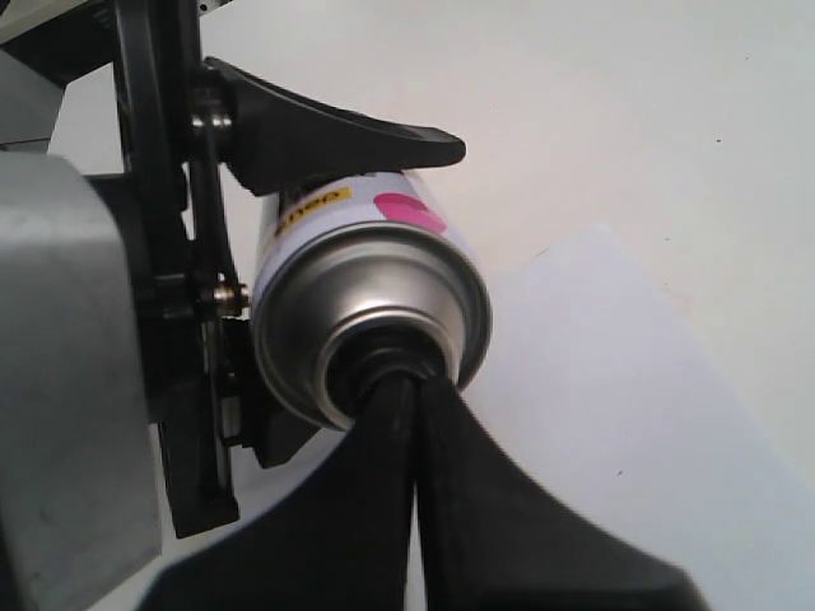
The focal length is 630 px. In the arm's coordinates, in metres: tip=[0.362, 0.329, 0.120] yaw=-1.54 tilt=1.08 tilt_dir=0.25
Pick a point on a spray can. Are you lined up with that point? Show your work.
Spray can: at (361, 260)
Spot straight below the gripper: (547, 607)
Gap right in the picture ≈ -0.008 m
Gap up in the picture ≈ 0.042 m
Picture right, in the arm's axes = (cos(yaw), sin(yaw)) = (cos(-1.54), sin(-1.54)) = (0.031, -1.000)
Picture up, in the arm's axes = (-sin(yaw), cos(yaw)) = (1.000, 0.031)
Move = gap right · picture right + gap up · picture up = -0.008 · (0.031, -1.000) + 0.042 · (1.000, 0.031) = (0.042, 0.009) m
Goal = tip + move = (0.362, 0.329) + (0.042, 0.009) = (0.404, 0.338) m
Distance to move = √(0.042² + 0.009²) = 0.043 m
Lined up (within 0.02 m)? 0.043 ≥ 0.02, so no
